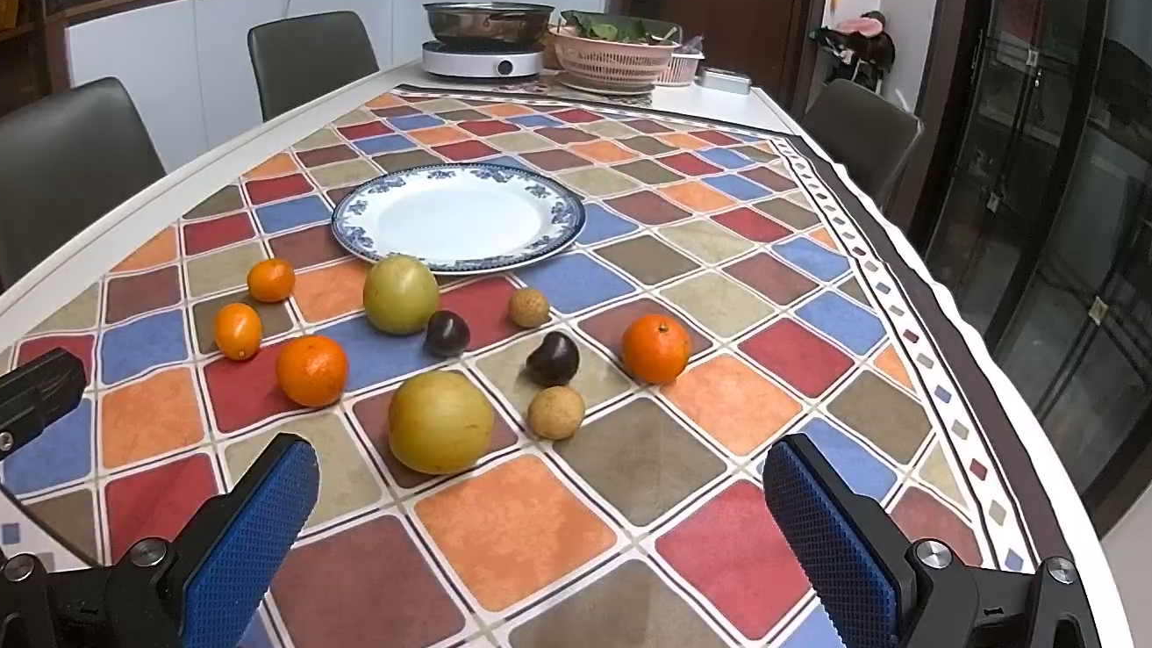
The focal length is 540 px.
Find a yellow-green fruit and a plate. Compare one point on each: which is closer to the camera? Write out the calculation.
Yellow-green fruit: pixel (438, 414), depth ≈ 22.4 cm
Plate: pixel (457, 216), depth ≈ 47.3 cm
Depths: 22.4 < 47.3
Closer to the camera: yellow-green fruit
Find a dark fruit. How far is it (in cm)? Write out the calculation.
Pixel: (555, 363)
Edge pixels: (537, 381), (573, 342)
Size in the image = √((573 - 537)² + (381 - 342)²) = 53 px
Physical size ≈ 2.9 cm
Distance from the camera = focal length × physical size / size in the image = 540 × 2.9 / 53 = 29.5 cm
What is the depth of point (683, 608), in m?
0.188
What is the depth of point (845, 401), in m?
0.299
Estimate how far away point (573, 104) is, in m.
0.872
